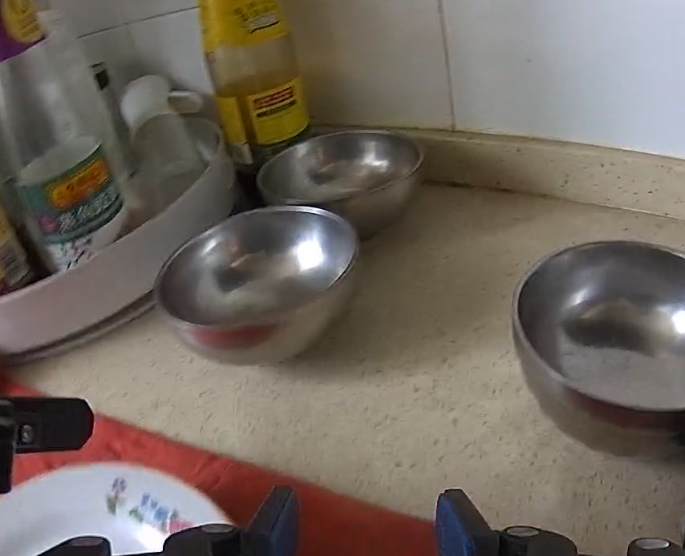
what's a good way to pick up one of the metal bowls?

pinch it by the rim

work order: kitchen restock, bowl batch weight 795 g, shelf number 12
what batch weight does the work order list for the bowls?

the work order lists a bowl batch weight of 795 g.

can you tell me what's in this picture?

a kitchen counter with three metal bowls, a round tray of bottles, and a white floral plate on a red cloth.

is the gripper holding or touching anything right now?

nothing that i can see

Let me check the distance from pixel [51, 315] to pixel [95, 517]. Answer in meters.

My estimate is 0.176 m.

